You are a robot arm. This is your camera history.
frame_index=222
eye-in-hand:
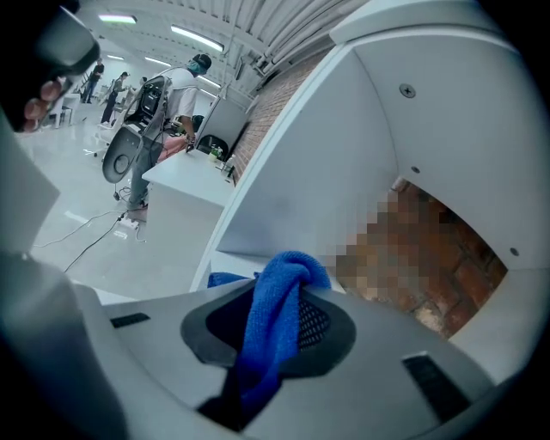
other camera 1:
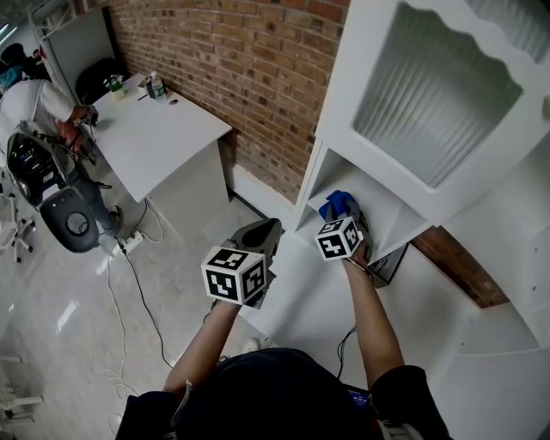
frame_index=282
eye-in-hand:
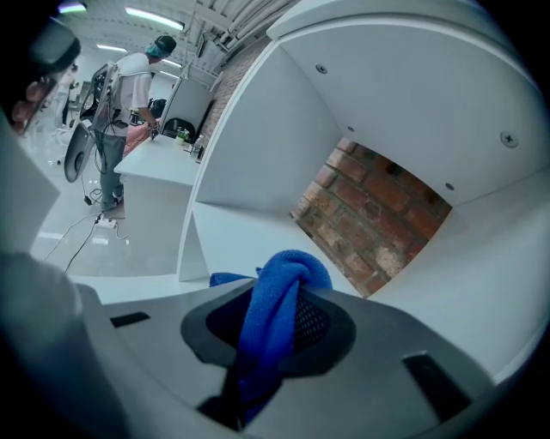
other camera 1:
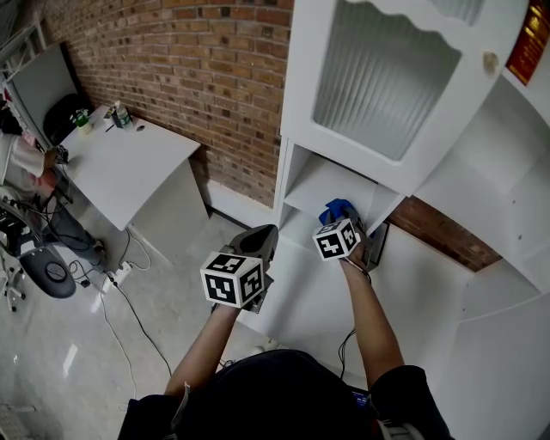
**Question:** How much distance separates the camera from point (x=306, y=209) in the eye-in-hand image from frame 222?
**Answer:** I'd estimate 13.9cm.

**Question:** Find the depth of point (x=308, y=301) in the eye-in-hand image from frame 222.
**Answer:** The camera is 7.0cm from point (x=308, y=301) in the eye-in-hand image from frame 222.

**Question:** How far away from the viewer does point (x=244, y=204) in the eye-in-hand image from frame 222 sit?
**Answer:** I'd say 10.6cm.

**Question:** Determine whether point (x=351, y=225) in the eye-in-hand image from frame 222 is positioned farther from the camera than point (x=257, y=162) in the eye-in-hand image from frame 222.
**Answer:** Yes.

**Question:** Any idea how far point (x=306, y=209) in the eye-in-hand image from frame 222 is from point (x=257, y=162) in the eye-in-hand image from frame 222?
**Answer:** My estimate is 7.3cm.

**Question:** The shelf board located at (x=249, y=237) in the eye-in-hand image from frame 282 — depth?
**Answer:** Estimated at 17.9cm.

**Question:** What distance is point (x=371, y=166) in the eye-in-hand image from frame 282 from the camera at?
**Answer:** Roughly 26.4cm from the viewpoint.

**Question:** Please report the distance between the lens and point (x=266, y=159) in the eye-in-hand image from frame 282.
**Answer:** Around 18.8cm.

